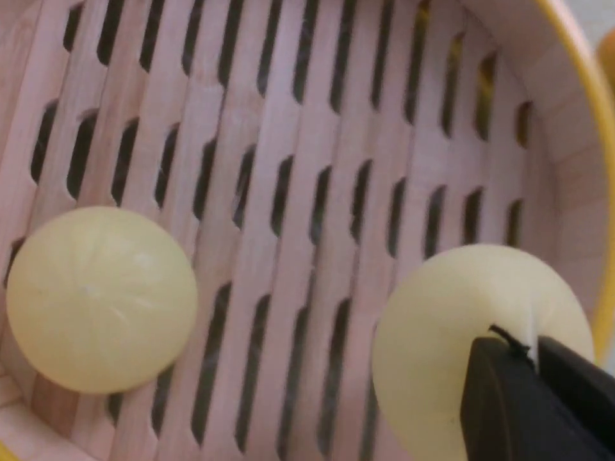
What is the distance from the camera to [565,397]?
9.7 cm

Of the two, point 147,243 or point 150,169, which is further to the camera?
point 150,169

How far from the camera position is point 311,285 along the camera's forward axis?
0.673ft

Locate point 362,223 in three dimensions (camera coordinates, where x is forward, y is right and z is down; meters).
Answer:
(0.209, 0.020, -0.003)

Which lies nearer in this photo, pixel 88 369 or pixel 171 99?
pixel 88 369

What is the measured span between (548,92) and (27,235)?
184 mm

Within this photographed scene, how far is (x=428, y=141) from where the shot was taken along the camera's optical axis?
21.4cm

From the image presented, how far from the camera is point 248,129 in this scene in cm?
21.2

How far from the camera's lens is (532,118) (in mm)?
215

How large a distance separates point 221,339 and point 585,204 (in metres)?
0.129

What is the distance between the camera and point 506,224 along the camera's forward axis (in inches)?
8.31

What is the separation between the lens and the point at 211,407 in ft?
0.637

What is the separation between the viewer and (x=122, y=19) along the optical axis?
0.211 meters

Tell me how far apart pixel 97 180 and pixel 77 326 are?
0.064 metres

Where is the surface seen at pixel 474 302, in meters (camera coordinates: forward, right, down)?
(0.116, 0.033, 0.014)

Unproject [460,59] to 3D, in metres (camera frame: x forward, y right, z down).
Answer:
(0.220, 0.057, -0.064)

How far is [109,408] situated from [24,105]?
10.7 centimetres

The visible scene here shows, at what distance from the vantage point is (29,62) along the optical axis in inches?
7.91

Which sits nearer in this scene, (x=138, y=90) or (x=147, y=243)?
(x=147, y=243)

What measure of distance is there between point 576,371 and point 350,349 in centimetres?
11.0

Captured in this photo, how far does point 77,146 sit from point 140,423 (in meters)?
0.098
